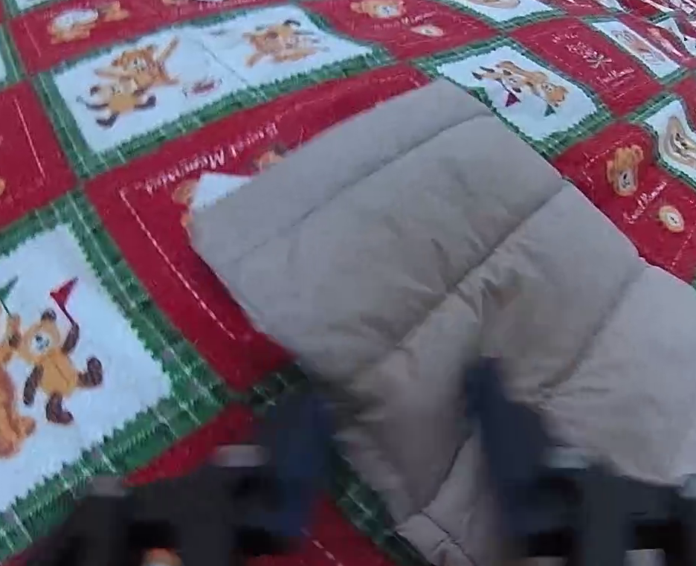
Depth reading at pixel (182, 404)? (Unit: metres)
0.107
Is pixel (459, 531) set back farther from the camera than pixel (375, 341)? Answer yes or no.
no
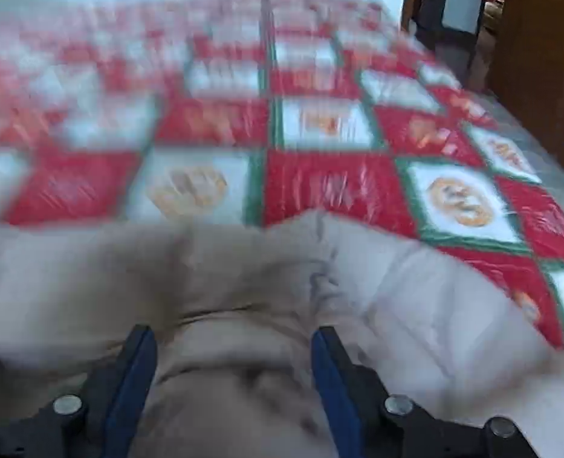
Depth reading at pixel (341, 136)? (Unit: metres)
0.278
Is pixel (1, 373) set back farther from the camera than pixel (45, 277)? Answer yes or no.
no
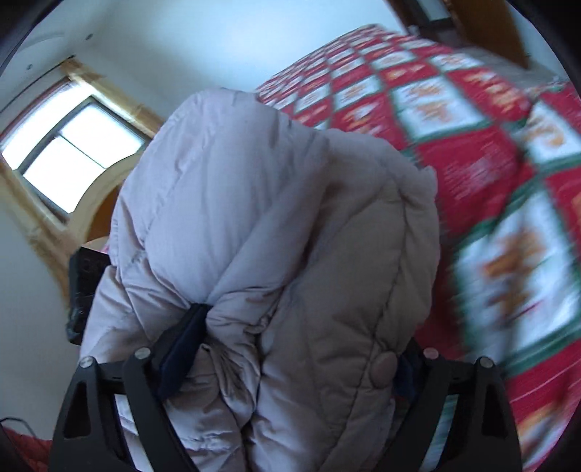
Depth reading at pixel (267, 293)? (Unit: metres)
0.082
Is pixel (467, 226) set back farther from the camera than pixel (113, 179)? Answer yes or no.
no
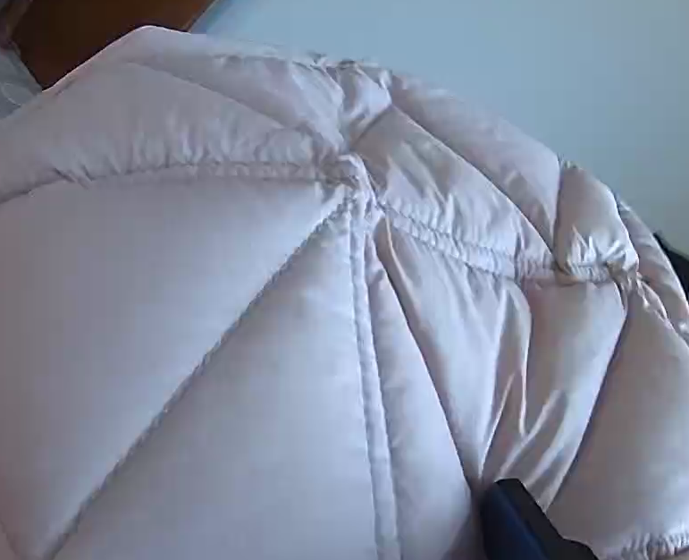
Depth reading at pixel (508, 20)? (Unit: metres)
1.516
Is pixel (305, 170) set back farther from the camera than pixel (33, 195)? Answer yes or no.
yes
